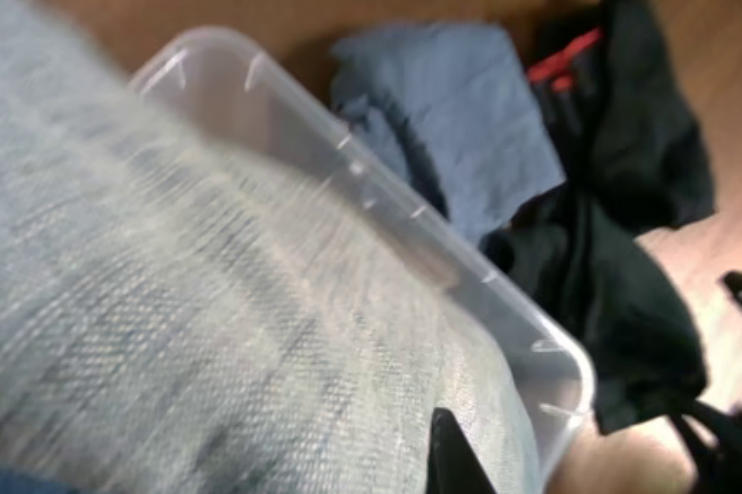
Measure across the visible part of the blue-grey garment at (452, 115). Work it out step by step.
Physical span ≈ 15.6 cm
Endpoints: (387, 26), (519, 207)
Span in pixels = √((519 - 387)² + (207 - 26)²) = 224 px
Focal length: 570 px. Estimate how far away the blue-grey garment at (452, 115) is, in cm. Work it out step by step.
Depth = focal length · physical span / span in pixels = 570 · 15.6 / 224 = 39.7 cm
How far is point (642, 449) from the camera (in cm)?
46.0
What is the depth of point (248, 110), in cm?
30.2
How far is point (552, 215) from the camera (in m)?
0.45
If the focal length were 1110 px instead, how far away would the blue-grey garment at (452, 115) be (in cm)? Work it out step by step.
Depth = focal length · physical span / span in pixels = 1110 · 15.6 / 224 = 77.3 cm
